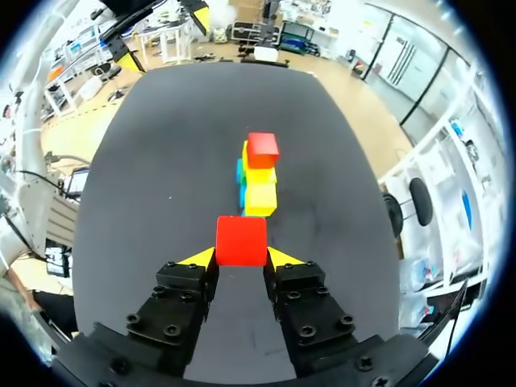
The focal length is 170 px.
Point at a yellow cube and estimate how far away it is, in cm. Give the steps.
Pixel: (260, 195)
Endpoints: (245, 199), (276, 199)
Span in pixels = 276 − 245 = 31 px
True span ≈ 3.3 cm
Distance = focal length × true span ÷ span in pixels = 170 × 3.3 ÷ 31 = 18.1 cm
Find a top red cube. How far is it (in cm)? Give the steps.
Pixel: (262, 147)
Endpoints: (262, 133), (264, 168)
Span in pixels = √((264 − 262)² + (168 − 133)²) = 35 px
True span ≈ 3.9 cm
Distance = focal length × true span ÷ span in pixels = 170 × 3.9 ÷ 35 = 18.9 cm
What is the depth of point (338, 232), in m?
0.26
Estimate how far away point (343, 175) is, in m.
0.32
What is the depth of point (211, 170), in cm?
29.0
